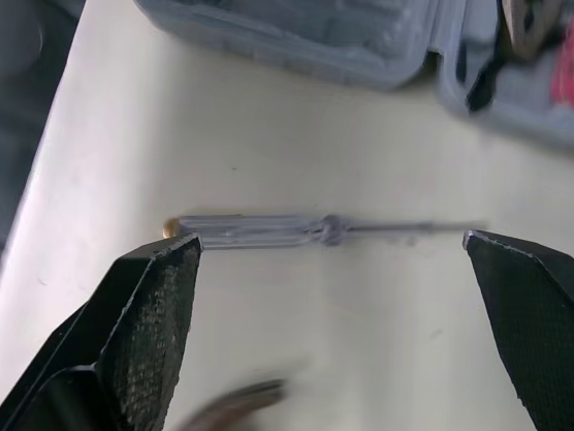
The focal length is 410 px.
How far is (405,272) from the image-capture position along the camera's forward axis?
0.172 m

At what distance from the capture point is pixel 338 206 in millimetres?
173

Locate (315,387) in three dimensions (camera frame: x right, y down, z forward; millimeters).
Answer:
(12, 70, 164)

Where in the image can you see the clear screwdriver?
(274, 228)

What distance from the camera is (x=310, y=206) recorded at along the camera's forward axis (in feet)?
0.567

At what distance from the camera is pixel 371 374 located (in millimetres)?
166

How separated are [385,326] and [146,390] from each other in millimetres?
122

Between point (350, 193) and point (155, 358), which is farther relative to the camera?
point (350, 193)

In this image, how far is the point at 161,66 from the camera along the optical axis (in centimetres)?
17.6

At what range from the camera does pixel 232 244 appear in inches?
6.65

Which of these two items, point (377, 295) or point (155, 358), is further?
point (377, 295)

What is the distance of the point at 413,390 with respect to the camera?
16.6cm

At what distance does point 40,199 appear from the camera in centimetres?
16.5

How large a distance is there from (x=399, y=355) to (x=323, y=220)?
6.5 cm

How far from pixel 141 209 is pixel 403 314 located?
0.119m

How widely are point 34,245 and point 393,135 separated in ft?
0.515

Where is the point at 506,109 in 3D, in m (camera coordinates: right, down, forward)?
(0.089, -0.043, 0.161)
